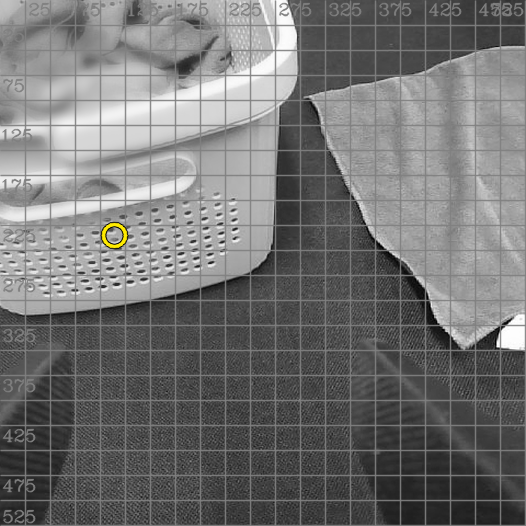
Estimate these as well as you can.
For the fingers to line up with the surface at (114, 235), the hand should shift 5.9 centimeters to the left.
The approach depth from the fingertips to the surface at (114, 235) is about 23.2 centimeters.
